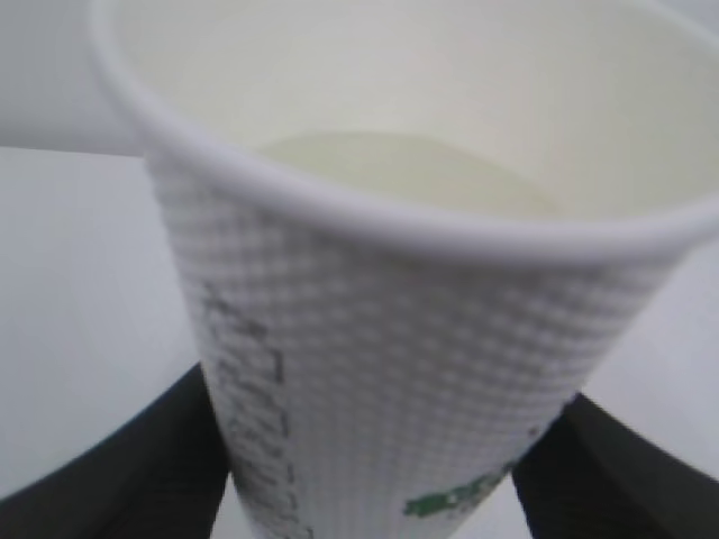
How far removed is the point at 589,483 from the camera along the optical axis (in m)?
0.08

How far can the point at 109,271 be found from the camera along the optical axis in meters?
0.26

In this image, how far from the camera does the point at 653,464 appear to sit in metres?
0.08

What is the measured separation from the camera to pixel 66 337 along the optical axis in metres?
0.23

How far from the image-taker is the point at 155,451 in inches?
3.20

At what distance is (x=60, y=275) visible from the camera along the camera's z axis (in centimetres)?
25.8

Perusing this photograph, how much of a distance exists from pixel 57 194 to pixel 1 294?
0.266ft

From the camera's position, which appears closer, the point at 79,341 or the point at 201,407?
the point at 201,407

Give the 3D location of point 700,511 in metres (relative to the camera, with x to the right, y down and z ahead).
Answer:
(0.040, 0.031, 0.065)

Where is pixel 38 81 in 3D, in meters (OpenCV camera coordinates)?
(-0.195, -0.103, 0.338)

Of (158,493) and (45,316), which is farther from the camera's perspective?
(45,316)

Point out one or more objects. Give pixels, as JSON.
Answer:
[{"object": "cup", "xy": [383, 293]}]

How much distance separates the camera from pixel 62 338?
229 mm

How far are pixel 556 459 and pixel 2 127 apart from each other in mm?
392

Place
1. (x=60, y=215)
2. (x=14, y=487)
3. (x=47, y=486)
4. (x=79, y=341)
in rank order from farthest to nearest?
(x=60, y=215), (x=79, y=341), (x=14, y=487), (x=47, y=486)

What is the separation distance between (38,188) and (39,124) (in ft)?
0.23

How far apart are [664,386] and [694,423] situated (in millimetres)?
19

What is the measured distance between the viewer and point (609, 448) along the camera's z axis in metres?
0.08
